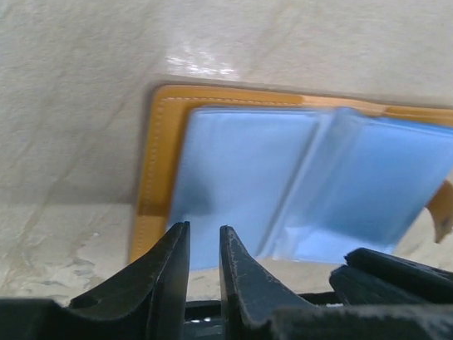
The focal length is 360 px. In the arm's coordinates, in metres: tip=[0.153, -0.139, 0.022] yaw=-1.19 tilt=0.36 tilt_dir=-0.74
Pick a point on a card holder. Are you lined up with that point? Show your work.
Card holder: pixel (319, 179)
Going straight down, the gripper lands at: (196, 212)
Gap right in the image ≈ 0.060 m
Gap up in the image ≈ 0.004 m
Image right, in the arm's axes = (cos(yaw), sin(yaw)) = (cos(-1.19), sin(-1.19)) = (0.372, -0.928)
Image up, in the arm's axes = (-sin(yaw), cos(yaw)) = (0.928, 0.372)
Move = gap right * image right + gap up * image up = 0.060 * (0.372, -0.928) + 0.004 * (0.928, 0.372) = (0.026, -0.054) m
Target = tip + move = (0.153, -0.139) + (0.026, -0.054) = (0.179, -0.193) m
Distance to move = sqrt(0.026^2 + (-0.054)^2) = 0.060 m
Lined up (within 0.02 m)? 0.060 >= 0.02, so no
